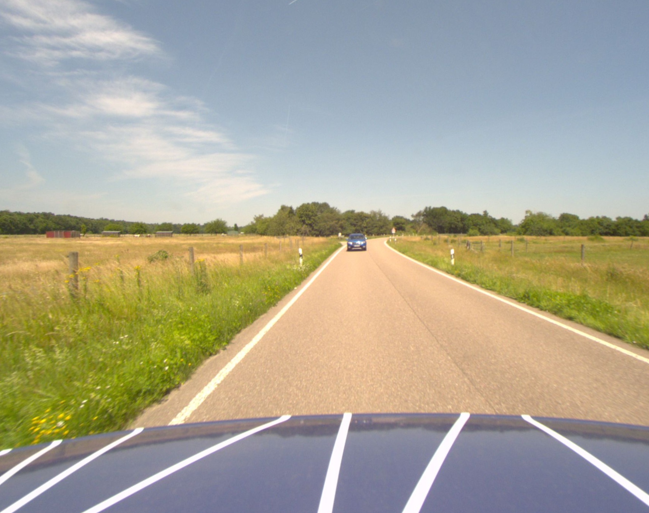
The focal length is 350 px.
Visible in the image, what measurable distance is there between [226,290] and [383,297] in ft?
14.1

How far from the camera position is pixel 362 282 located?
1234 cm

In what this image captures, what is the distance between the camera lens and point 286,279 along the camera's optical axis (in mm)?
10887

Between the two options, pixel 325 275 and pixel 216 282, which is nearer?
pixel 216 282

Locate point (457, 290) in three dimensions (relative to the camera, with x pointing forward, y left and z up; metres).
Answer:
(10.84, -4.27, -1.07)

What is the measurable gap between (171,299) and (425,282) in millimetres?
8351

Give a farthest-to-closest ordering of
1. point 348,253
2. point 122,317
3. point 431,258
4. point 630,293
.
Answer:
point 348,253, point 431,258, point 630,293, point 122,317

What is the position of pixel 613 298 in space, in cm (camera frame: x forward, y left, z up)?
(951, -836, -123)

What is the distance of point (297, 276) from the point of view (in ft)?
41.4

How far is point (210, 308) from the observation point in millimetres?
7906

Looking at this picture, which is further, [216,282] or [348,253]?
[348,253]

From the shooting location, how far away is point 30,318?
5427 millimetres

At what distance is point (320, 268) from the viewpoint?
17.8 m

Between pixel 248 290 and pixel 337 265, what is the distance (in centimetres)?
955

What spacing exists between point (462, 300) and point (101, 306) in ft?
26.0

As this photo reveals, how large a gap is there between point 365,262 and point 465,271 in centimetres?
789

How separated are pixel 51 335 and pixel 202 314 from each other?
2.18m

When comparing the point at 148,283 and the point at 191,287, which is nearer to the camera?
the point at 148,283

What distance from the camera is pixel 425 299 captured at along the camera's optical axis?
359 inches

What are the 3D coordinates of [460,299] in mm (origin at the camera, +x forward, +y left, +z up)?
(9046, -3631, -1149)

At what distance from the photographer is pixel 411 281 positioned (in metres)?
12.5

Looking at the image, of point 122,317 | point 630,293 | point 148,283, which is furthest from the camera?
point 630,293

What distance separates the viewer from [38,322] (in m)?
4.91
